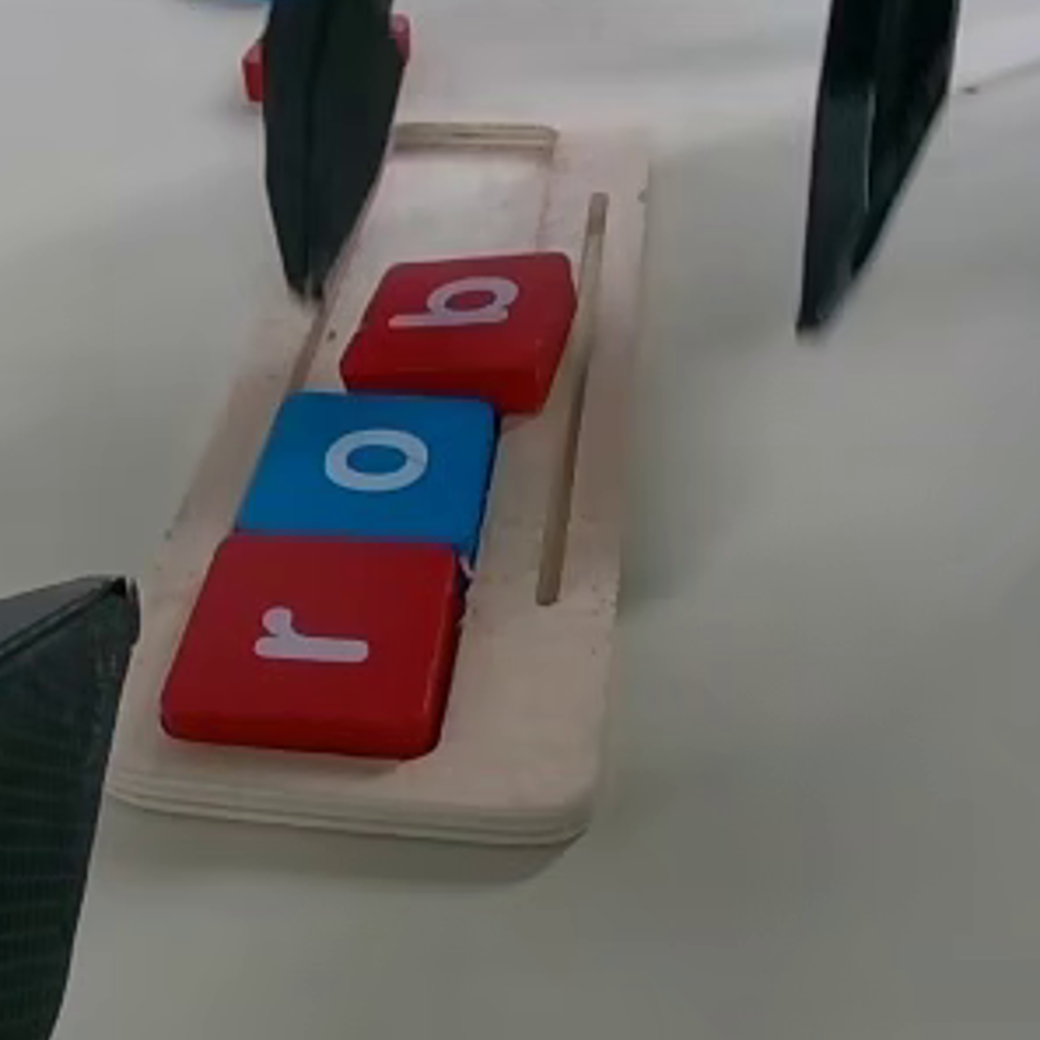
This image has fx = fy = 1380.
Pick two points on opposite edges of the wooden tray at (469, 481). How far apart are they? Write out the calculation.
Real span ~ 6.4 cm
Endpoints: (204, 458), (622, 495)
Apparent span = sqrt((622 - 204)**2 + (495 - 458)**2) = 420 px
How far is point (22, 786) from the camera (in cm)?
7.9
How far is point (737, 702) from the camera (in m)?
0.174
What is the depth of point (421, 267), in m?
0.232
